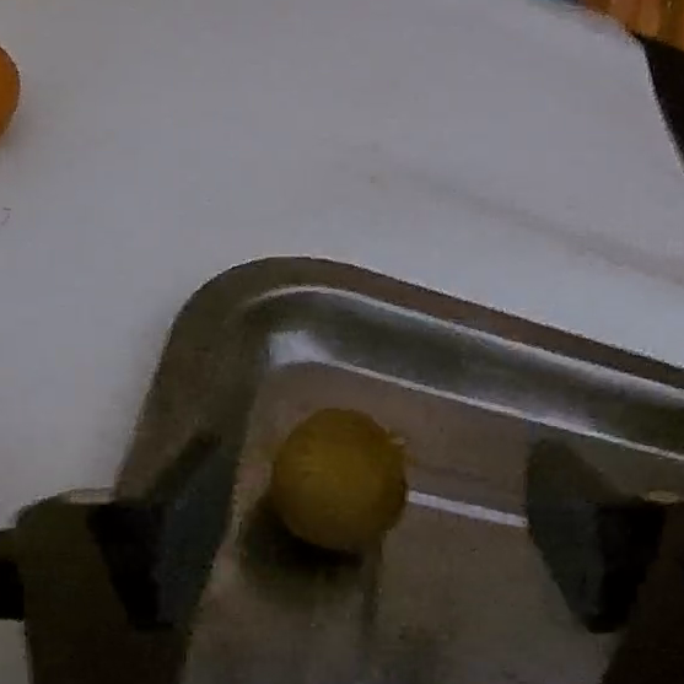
the small round brownish-green fruit at [339, 490] breadth (mm): 27
the metal tray observed depth (mm): 171
the small round brownish-green fruit at [339, 490] camera depth (mm): 165
